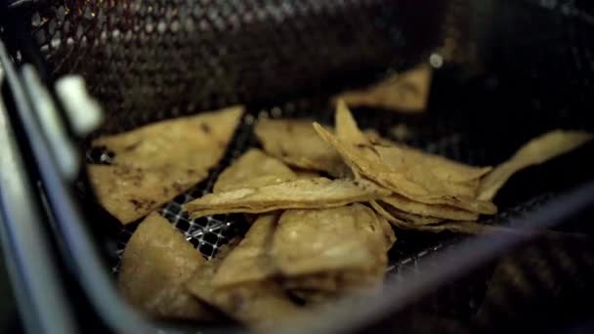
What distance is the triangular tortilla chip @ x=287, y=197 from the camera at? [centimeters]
28.9 centimeters or so.
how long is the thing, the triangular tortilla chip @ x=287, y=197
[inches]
Looks like 2.8 inches.
